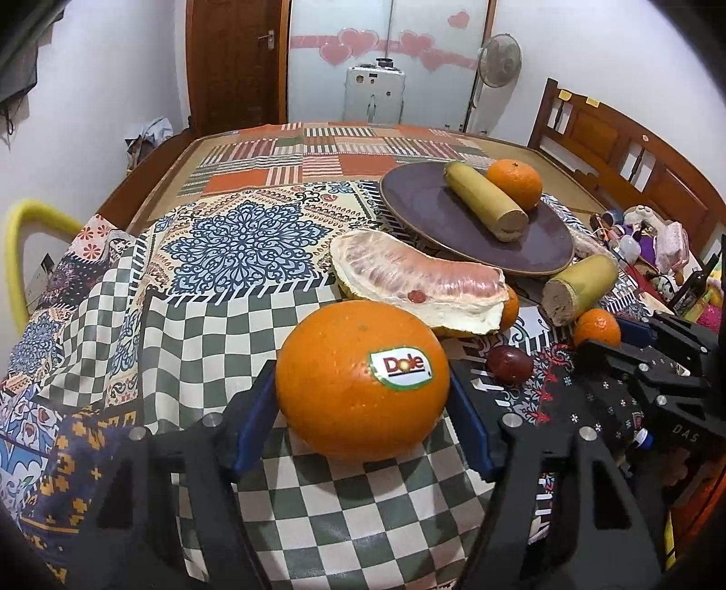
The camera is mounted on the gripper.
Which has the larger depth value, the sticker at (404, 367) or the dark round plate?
the dark round plate
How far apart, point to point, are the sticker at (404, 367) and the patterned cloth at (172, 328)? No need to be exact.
14 centimetres
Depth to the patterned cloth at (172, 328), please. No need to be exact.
14 centimetres
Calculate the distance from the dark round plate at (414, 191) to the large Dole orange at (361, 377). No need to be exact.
22 centimetres
